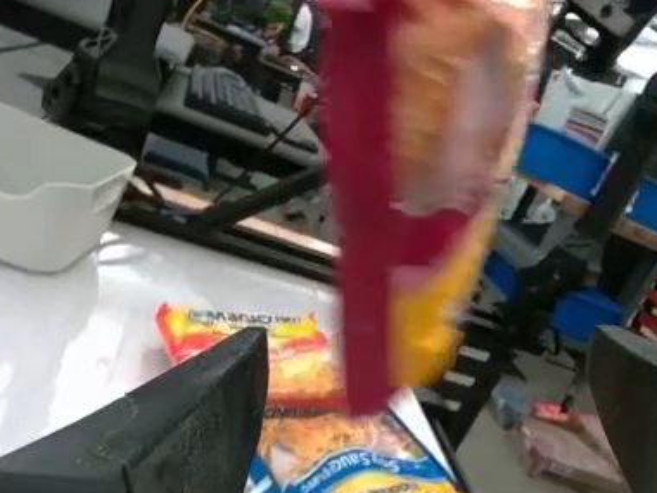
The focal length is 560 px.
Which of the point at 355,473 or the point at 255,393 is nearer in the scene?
the point at 255,393

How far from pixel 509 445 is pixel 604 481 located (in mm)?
372

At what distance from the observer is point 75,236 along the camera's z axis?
469 mm

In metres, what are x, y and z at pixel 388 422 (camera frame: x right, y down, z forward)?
(0.043, 0.125, 0.391)

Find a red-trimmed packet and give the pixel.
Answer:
[408,170]

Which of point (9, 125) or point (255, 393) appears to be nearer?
point (255, 393)

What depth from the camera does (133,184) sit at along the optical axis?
654mm

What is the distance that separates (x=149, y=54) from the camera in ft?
1.911

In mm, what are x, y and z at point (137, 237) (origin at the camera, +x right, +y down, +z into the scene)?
(-197, -9, 601)

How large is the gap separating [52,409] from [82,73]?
35.5 cm

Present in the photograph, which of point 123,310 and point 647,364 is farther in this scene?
point 123,310

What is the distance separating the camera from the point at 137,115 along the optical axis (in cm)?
59.9

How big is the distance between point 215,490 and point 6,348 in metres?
0.345

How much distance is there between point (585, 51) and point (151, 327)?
1.191 feet

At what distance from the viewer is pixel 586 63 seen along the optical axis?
0.266 meters

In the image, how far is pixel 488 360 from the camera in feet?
2.456

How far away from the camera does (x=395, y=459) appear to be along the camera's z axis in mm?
354

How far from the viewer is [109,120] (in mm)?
600
